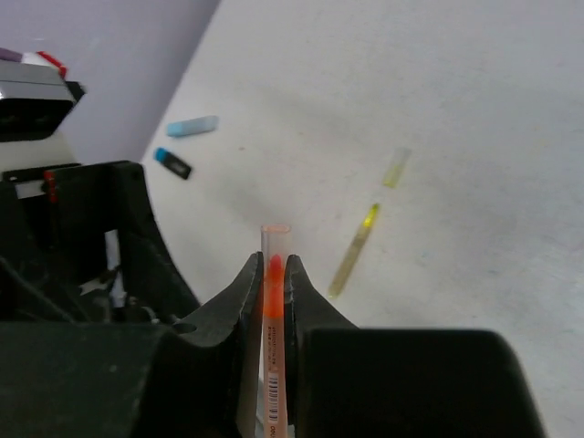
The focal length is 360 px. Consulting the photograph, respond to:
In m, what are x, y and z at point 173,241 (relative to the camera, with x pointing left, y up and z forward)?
(0.189, -0.027, 0.570)

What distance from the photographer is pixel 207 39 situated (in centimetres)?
63.9

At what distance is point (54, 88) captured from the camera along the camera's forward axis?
0.20m

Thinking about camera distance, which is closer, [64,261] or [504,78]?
[64,261]

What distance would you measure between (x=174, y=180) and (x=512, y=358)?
619 mm

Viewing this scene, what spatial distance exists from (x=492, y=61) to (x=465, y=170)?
105 millimetres

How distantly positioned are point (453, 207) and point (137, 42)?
0.60 metres

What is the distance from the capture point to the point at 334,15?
1.504 feet

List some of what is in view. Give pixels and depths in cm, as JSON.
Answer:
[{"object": "small pale yellow cap", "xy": [396, 168], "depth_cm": 36.0}, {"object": "thin yellow pen", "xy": [354, 260], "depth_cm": 36.6}, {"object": "slim orange pen", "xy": [276, 347], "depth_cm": 15.5}]

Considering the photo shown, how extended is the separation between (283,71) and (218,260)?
0.909 ft

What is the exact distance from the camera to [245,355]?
0.09 meters

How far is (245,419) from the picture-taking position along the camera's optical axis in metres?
0.09

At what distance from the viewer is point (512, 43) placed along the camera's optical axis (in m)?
0.32

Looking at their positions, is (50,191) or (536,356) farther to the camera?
(536,356)

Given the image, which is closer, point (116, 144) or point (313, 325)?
point (313, 325)

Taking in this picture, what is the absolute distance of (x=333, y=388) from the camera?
0.122ft

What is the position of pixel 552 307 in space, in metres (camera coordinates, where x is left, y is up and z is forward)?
(-0.191, -0.061, 0.259)

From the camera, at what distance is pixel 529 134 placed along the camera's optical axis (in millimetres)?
292
